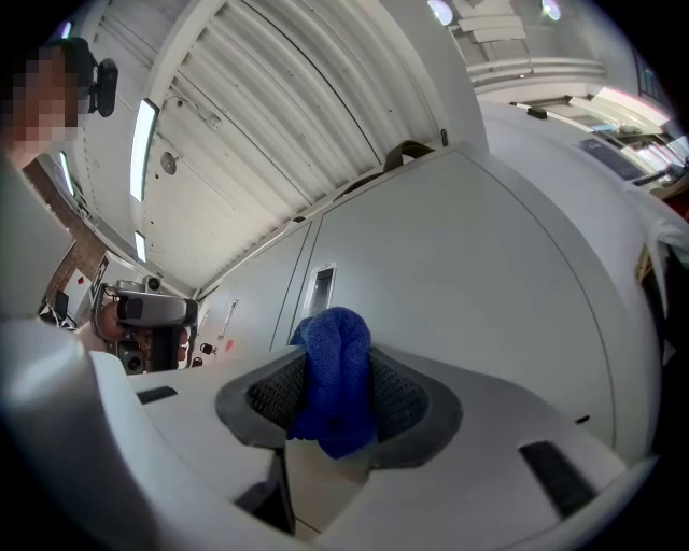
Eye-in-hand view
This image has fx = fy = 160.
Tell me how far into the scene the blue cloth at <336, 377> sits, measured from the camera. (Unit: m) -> about 0.082 m
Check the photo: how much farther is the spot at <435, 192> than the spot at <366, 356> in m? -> about 0.081 m
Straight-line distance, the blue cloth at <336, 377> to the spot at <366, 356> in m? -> about 0.021 m
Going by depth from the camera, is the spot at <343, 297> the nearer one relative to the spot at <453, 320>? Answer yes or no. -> no
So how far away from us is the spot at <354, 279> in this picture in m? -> about 0.171 m
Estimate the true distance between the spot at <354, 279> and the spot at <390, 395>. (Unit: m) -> about 0.115 m
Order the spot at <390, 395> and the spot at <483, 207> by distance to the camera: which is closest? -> the spot at <390, 395>
